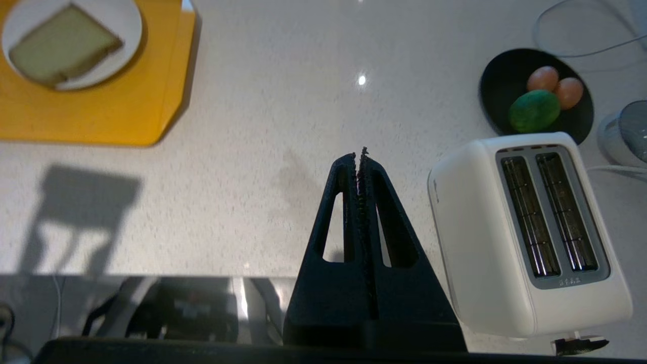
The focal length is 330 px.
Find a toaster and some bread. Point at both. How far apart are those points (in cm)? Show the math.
Toaster: pixel (538, 284), depth ~ 32.9 cm
Bread: pixel (61, 49), depth ~ 48.8 cm
Difference in the image plane ~ 69.2 cm
Depth difference = 48.8 - 32.9 = 15.9 cm
Distance = sqrt(difference in the image plane**2 + depth difference**2) = sqrt(69.2**2 + 15.9**2) = 71.0 cm
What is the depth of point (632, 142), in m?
0.528
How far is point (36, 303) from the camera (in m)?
0.420
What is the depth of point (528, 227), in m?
0.350
